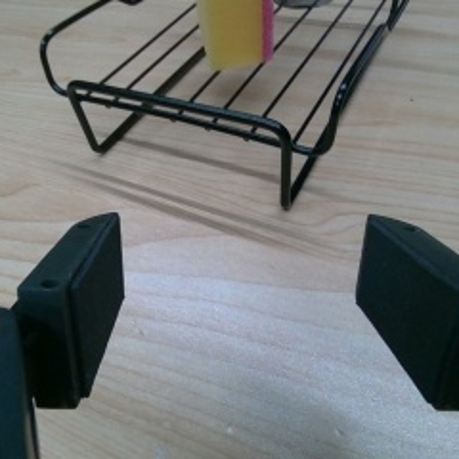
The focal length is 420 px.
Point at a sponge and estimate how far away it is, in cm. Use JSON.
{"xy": [238, 31], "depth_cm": 18.5}
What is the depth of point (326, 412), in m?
0.13
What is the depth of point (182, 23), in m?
0.32
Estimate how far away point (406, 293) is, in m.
0.08
